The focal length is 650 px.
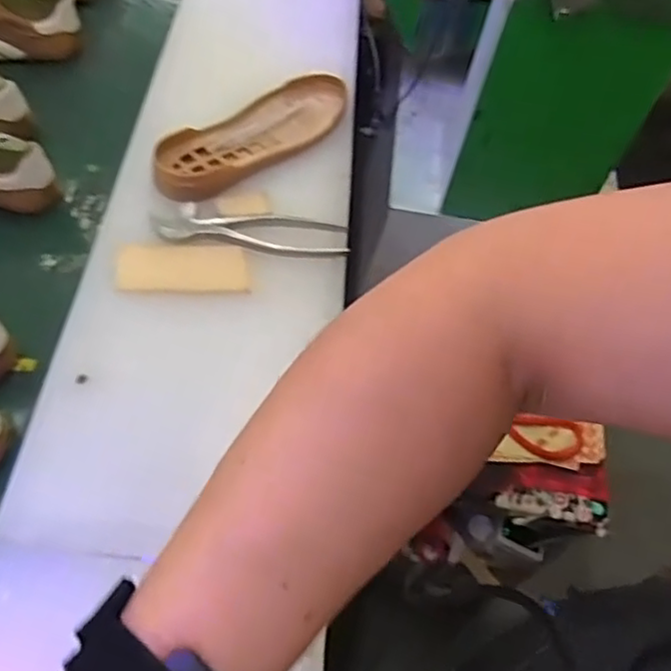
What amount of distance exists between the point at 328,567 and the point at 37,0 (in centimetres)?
89.2

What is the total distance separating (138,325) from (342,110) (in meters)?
0.37

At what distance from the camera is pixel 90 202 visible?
2.340 ft

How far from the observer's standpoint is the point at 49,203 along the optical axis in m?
0.71

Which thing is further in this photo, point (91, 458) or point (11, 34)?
point (11, 34)

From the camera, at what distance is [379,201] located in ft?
3.33

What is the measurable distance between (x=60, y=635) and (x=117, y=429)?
0.15 meters

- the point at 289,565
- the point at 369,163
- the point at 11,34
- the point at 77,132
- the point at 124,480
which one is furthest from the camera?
the point at 369,163

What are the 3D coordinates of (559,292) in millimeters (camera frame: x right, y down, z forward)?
(68, -13, 206)

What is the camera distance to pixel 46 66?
2.851 ft

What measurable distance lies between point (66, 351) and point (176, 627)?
422mm

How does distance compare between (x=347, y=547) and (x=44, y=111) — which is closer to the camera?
(x=347, y=547)

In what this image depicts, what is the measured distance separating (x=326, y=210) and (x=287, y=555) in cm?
51.9

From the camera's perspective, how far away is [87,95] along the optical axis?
2.959 ft

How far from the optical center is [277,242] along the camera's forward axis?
63.9cm

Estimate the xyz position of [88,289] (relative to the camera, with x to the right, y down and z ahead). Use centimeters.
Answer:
(-22.7, -4.3, 57.7)

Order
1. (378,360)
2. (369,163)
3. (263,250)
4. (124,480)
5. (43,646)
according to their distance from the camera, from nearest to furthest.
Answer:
(378,360)
(43,646)
(124,480)
(263,250)
(369,163)

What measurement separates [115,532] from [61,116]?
66.5 cm

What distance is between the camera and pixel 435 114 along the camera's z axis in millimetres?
943

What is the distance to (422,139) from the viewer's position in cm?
90.5

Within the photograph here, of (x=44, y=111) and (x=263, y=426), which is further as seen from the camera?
(x=44, y=111)

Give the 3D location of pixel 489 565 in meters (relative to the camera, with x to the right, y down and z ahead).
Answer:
(0.207, 0.314, 0.919)

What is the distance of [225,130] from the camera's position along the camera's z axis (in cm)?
72.1
